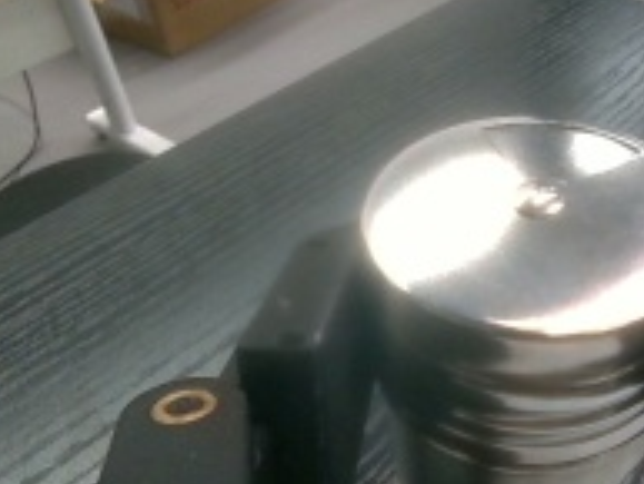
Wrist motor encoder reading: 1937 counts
Prompt: Work out how far the spot at (185, 85) is from the camera's viewpoint. Give it in millimetres.
Response: Approximately 2063 mm

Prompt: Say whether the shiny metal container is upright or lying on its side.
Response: The shiny metal container is standing upright.

Prompt: is the spot at (215, 28) behind the cylinder located at (538, 358) depth-wise
(yes/no)
Response: Yes

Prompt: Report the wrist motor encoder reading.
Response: 1937 counts

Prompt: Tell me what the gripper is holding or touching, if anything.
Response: The black gripper finger is right up against the shiny metal cylinder and appears to be touching it.

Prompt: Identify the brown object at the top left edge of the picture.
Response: It looks like a cardboard box on the floor.

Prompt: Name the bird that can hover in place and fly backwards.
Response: The hummingbird

